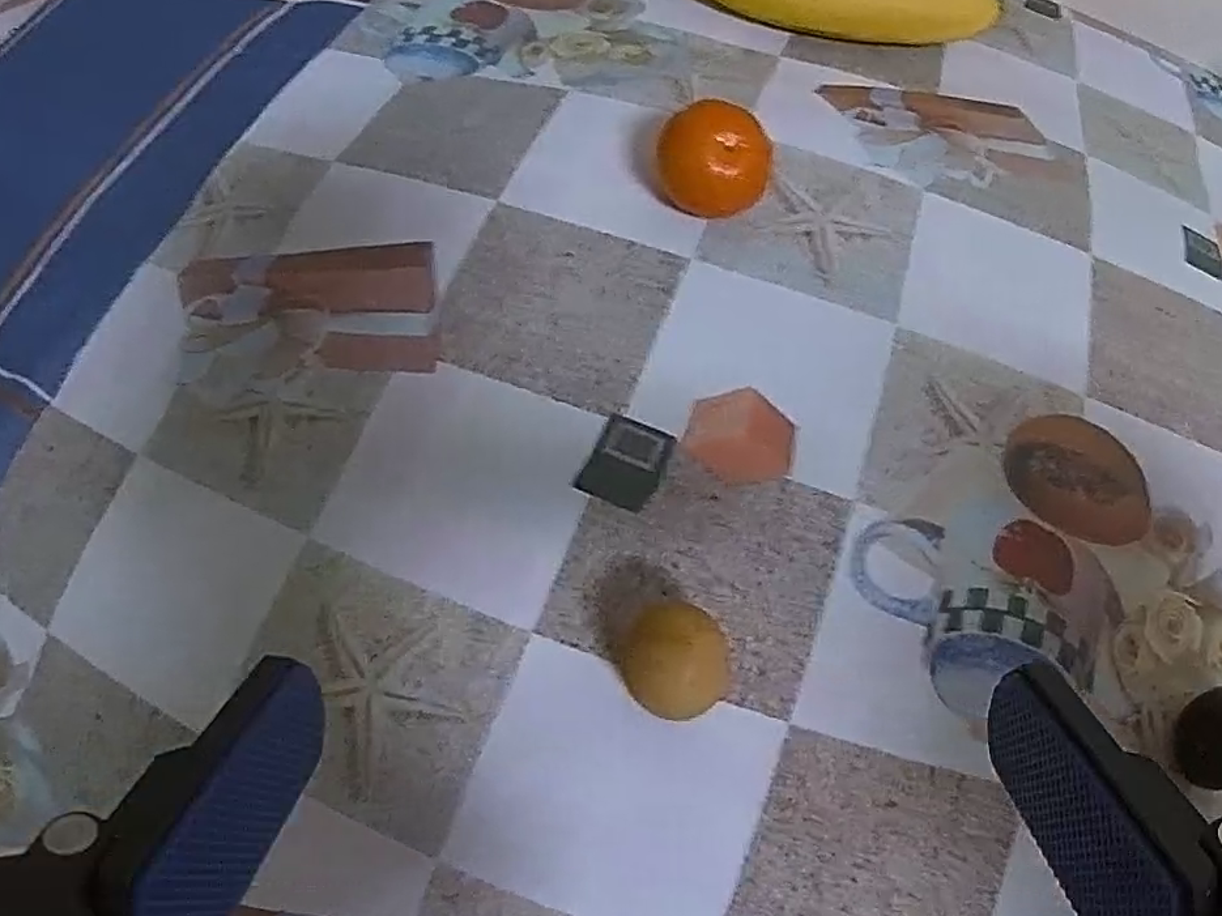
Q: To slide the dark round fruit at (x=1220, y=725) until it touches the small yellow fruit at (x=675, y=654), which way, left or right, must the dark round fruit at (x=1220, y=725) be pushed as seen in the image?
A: Left
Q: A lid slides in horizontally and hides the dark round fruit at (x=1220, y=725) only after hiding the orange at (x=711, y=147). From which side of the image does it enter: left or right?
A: Left
